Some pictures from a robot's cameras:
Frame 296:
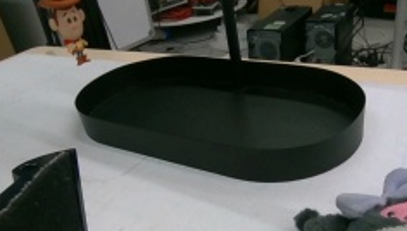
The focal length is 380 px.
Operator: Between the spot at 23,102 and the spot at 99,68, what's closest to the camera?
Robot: The spot at 23,102.
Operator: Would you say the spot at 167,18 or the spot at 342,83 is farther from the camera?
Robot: The spot at 167,18.
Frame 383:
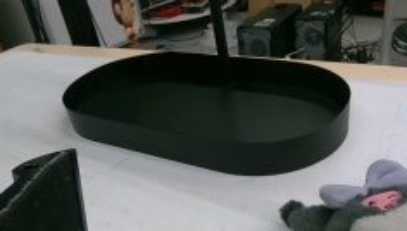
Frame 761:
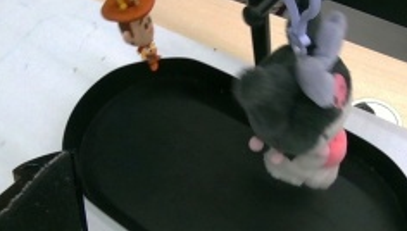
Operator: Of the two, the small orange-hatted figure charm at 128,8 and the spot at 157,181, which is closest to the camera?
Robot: The small orange-hatted figure charm at 128,8.
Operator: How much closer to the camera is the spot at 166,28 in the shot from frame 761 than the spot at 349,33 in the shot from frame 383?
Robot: 187.3 cm.
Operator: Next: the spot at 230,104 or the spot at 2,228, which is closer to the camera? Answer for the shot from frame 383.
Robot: The spot at 2,228.
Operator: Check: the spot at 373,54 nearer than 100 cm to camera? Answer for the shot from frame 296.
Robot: No.
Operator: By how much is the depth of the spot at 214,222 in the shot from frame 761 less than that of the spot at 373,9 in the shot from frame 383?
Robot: 246.1 cm.
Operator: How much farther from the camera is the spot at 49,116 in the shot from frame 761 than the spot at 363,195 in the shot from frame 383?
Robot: 20.0 cm.
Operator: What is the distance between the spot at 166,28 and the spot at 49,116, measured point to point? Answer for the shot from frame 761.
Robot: 16.3 cm.
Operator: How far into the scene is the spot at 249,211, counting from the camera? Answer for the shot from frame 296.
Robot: 25.0 cm.
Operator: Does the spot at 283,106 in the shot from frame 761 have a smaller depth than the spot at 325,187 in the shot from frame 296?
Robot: Yes.
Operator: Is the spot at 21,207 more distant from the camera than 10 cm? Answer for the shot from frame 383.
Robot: No.
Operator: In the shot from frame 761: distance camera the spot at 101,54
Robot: 41.4 cm.
